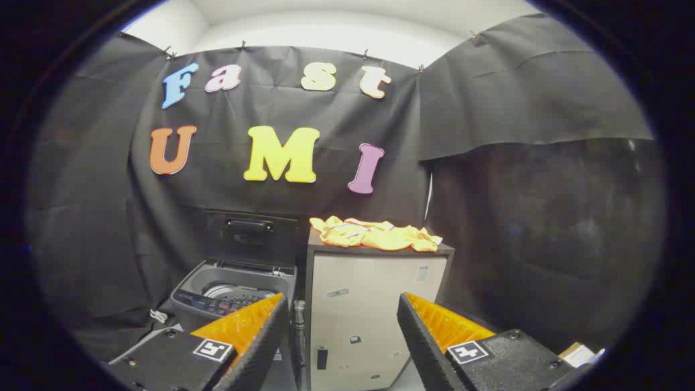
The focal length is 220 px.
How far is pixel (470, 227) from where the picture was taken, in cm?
85.8
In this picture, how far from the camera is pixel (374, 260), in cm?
48.4
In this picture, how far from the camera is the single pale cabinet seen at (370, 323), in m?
0.502
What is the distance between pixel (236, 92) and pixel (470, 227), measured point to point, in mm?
1460
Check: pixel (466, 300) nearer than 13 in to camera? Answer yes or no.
no
